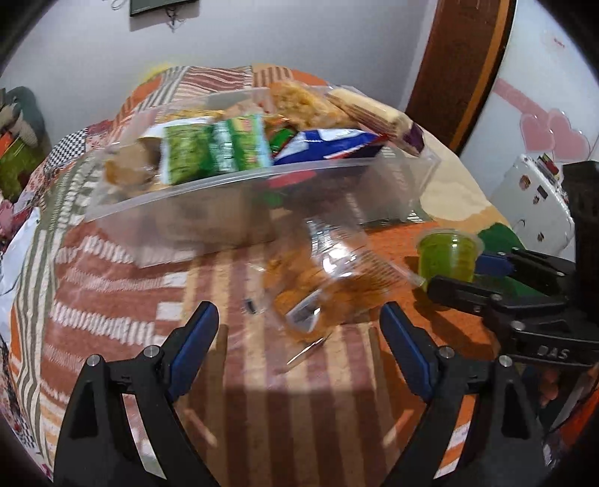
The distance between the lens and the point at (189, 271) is 154 mm.
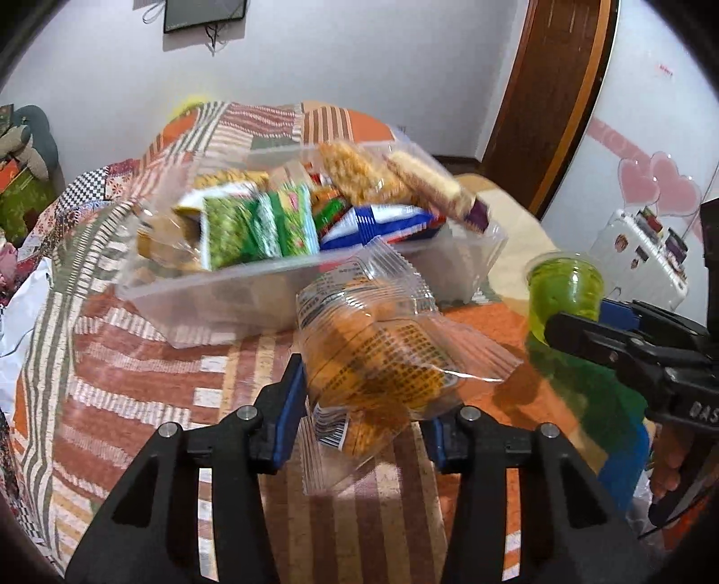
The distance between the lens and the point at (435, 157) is 1944 mm.
